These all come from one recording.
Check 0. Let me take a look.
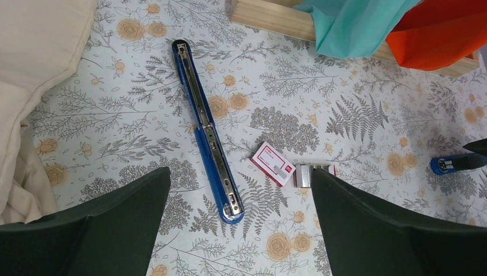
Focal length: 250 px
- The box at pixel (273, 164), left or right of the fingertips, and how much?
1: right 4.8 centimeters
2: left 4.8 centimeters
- 1
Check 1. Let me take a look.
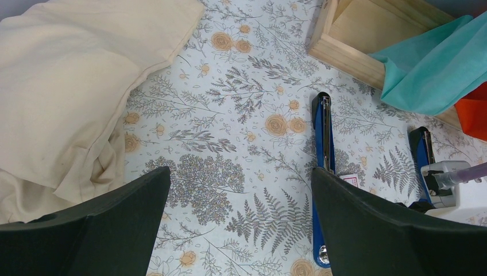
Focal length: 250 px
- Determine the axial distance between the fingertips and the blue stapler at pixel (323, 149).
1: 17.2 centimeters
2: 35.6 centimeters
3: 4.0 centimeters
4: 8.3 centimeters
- 1
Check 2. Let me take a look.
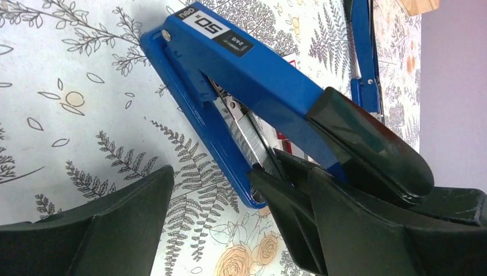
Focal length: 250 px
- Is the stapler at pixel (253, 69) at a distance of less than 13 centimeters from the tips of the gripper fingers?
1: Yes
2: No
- 1
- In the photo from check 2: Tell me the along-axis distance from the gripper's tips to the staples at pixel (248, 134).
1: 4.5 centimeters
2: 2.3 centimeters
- 2
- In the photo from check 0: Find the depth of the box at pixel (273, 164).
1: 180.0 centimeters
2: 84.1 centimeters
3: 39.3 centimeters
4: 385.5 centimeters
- 3
